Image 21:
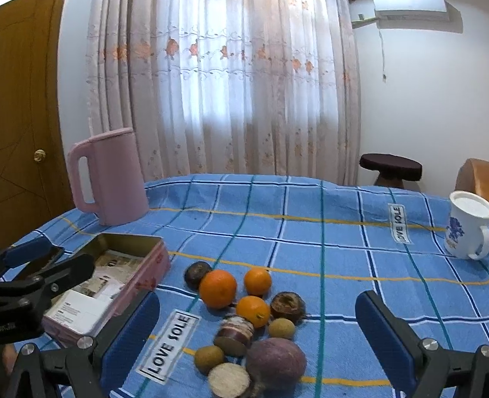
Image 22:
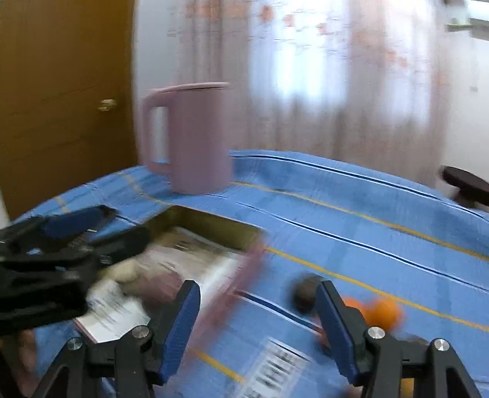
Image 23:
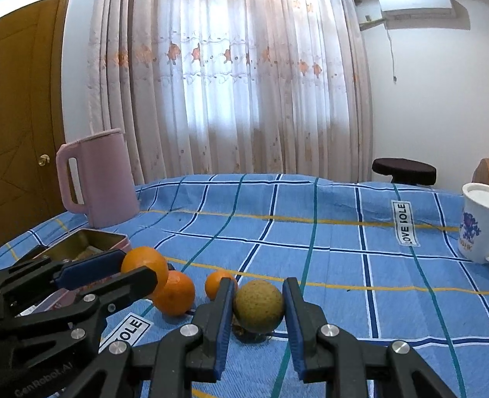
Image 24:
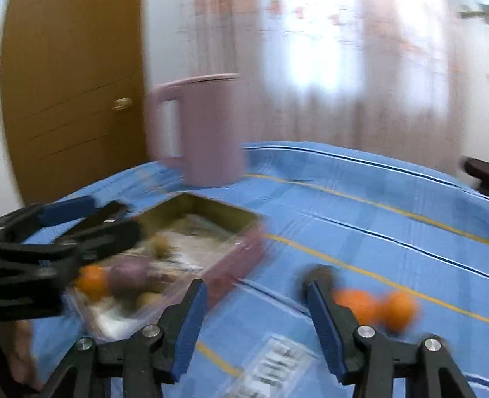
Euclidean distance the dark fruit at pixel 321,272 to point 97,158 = 110 centimetres.
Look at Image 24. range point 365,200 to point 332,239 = 12 centimetres.
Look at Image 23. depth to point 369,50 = 192 centimetres.
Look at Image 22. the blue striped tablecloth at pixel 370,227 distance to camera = 33 centimetres.
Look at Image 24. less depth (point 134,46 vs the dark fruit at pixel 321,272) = The dark fruit at pixel 321,272.
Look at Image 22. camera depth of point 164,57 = 82 centimetres.
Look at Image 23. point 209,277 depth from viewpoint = 24 centimetres.
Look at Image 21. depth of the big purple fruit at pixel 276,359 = 15 centimetres.
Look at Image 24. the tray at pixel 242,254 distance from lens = 22 centimetres.
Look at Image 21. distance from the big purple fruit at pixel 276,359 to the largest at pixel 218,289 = 11 centimetres.
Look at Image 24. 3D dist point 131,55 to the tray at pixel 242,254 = 109 centimetres.
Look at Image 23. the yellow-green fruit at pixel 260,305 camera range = 10 centimetres.
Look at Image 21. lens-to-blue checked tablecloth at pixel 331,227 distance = 42 centimetres.
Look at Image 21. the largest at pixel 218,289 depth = 25 centimetres.
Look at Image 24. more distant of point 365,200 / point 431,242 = Point 365,200.
